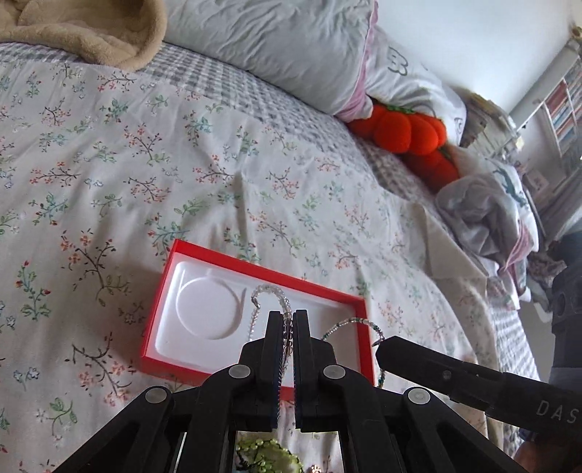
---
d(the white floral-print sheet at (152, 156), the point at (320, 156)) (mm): 285
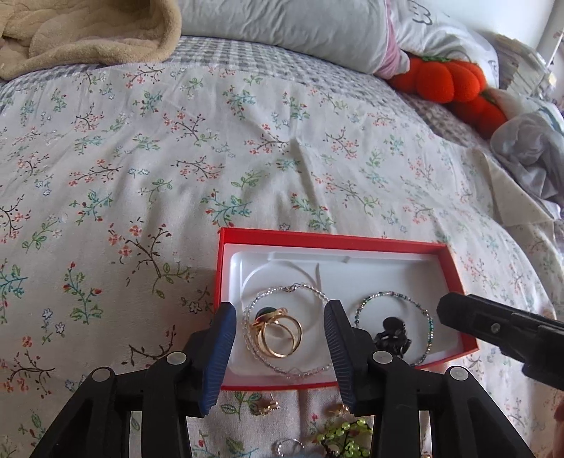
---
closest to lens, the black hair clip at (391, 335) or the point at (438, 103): black hair clip at (391, 335)
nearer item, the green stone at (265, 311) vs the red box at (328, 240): green stone
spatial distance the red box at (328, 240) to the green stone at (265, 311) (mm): 62
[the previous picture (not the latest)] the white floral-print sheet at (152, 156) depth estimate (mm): 310
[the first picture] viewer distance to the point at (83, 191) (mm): 207
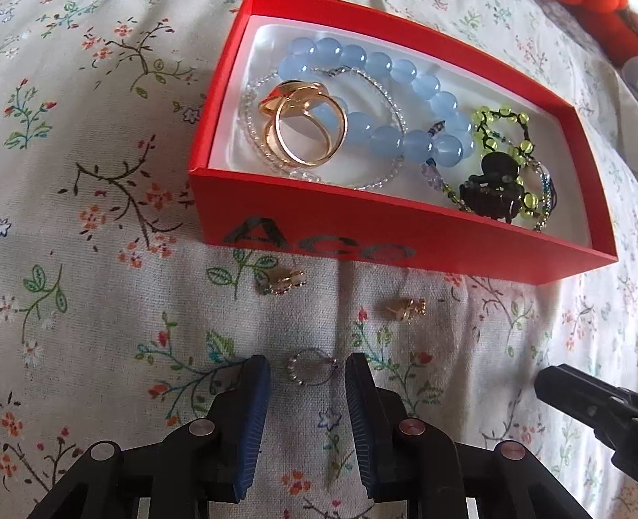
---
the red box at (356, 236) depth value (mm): 108
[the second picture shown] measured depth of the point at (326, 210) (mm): 251
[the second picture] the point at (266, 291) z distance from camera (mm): 157
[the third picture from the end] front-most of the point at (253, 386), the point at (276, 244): point at (253, 386)
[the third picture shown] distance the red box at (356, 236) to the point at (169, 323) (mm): 72
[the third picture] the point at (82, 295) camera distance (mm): 98
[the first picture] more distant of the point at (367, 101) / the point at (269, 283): point at (367, 101)
